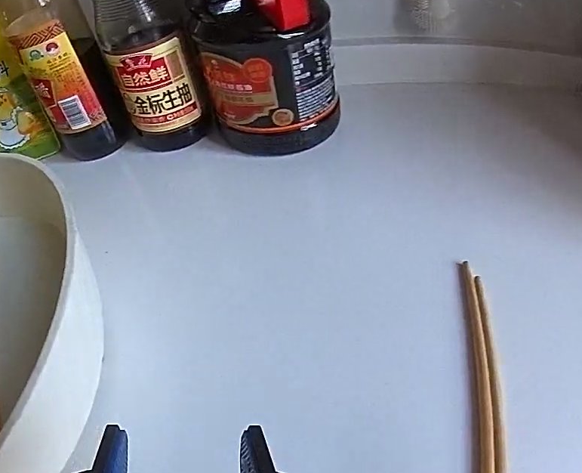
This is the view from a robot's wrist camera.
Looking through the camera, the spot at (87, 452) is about 21 cm away.
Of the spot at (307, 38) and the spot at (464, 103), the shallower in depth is the spot at (307, 38).
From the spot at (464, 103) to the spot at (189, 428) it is 36 cm.
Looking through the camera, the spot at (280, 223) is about 31 cm away.
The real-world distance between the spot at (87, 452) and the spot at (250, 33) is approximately 27 cm.
